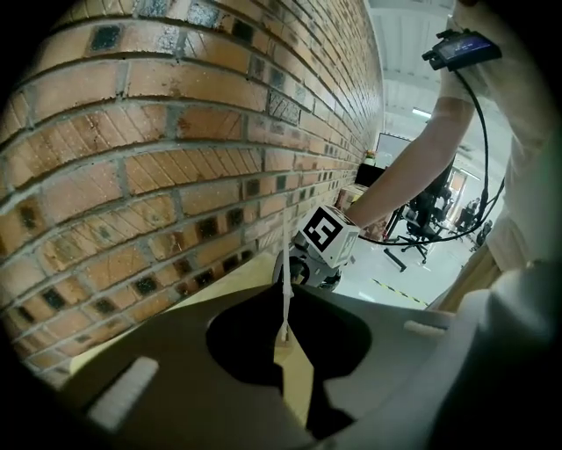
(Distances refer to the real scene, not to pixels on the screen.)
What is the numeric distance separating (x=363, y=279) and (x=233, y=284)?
141.9 centimetres

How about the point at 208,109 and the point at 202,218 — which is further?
the point at 202,218

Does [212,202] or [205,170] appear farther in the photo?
[212,202]

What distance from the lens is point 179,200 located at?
0.174 m

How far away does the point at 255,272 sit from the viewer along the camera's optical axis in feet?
1.086

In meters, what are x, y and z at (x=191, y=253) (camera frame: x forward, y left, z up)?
(0.224, 0.177, -0.062)

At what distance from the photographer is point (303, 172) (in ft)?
1.415

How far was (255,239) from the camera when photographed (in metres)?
0.372

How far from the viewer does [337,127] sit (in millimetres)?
506

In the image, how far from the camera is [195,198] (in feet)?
0.636

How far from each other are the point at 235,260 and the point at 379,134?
3121mm

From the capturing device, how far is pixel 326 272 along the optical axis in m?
0.211

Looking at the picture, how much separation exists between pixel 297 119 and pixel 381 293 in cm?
159.8

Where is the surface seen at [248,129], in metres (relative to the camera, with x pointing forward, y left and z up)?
(0.215, 0.064, 0.172)

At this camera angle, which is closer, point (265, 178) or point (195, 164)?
point (195, 164)

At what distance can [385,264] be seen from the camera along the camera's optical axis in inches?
55.34

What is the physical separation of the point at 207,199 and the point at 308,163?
352 millimetres
